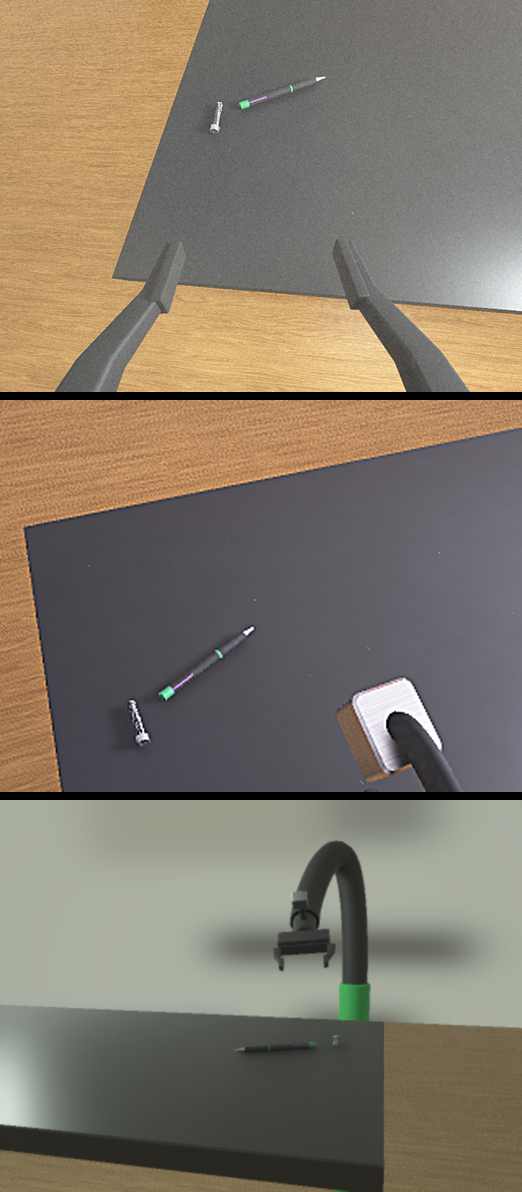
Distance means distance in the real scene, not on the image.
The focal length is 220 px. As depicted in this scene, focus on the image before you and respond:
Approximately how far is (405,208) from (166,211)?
27.3cm

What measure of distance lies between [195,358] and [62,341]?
2.034ft

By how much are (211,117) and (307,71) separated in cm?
17.2

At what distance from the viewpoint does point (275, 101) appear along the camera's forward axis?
0.331 meters

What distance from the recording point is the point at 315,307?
0.980m

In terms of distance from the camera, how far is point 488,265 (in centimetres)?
21.4

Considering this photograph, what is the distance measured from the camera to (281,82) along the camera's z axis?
1.142 feet

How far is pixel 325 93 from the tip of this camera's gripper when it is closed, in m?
0.291

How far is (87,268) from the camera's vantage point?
1135 mm

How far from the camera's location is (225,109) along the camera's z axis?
13.05 inches

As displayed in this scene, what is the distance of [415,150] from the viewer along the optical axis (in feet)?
0.904

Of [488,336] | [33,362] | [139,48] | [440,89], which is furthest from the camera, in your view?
[139,48]

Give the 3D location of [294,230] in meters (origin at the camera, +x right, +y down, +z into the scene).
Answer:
(0.036, 0.037, 0.243)

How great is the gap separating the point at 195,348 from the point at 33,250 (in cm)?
104.9

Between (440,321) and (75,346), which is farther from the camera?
(75,346)

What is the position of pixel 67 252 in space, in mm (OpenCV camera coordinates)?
(-1027, 297, 1182)

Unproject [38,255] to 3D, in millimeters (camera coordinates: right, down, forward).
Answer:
(-1188, 316, 1186)

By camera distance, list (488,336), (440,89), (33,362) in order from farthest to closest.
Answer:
(33,362), (488,336), (440,89)

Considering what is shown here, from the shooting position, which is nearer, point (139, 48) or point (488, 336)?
point (488, 336)

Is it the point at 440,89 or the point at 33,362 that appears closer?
the point at 440,89

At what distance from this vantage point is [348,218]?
24.4cm

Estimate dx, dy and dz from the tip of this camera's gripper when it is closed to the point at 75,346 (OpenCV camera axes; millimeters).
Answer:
(-822, 638, 859)

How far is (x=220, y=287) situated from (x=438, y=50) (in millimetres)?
476

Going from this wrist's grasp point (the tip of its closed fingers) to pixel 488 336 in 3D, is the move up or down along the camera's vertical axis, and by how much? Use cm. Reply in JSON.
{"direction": "down", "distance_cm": 53.2}

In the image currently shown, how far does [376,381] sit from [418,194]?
0.974 metres

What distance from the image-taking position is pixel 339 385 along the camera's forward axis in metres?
0.857

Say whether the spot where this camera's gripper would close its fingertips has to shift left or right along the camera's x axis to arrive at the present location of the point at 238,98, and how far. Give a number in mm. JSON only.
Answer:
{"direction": "left", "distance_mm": 33}
